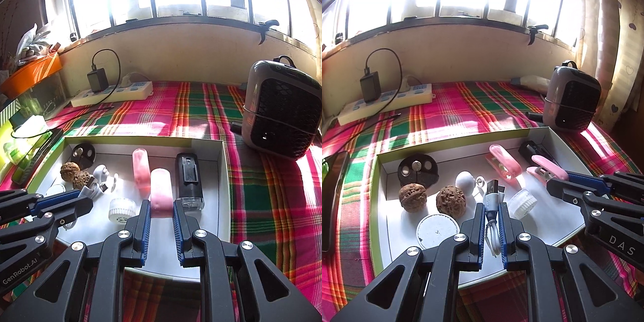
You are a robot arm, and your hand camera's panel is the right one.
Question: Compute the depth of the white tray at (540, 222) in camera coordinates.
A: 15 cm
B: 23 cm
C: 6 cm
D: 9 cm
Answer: A: 15 cm

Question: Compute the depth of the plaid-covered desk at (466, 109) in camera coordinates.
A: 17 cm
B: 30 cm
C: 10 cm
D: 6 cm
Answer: B: 30 cm

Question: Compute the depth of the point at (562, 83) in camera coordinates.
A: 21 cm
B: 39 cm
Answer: A: 21 cm

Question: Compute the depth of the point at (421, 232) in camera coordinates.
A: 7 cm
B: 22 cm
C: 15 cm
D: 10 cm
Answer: D: 10 cm

